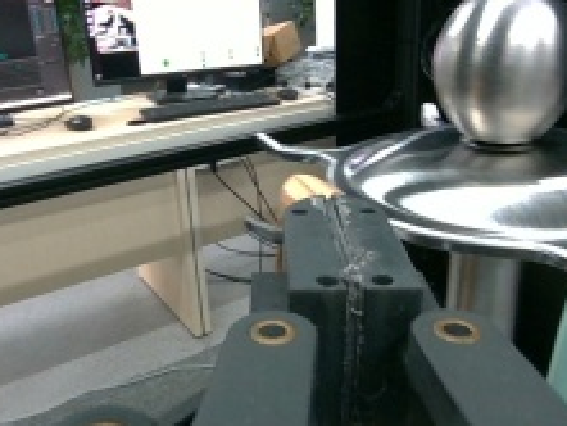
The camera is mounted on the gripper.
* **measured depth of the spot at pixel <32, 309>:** 2.20 metres
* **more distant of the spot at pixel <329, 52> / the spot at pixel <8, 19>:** the spot at pixel <329, 52>
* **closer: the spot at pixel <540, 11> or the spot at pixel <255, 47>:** the spot at pixel <540, 11>
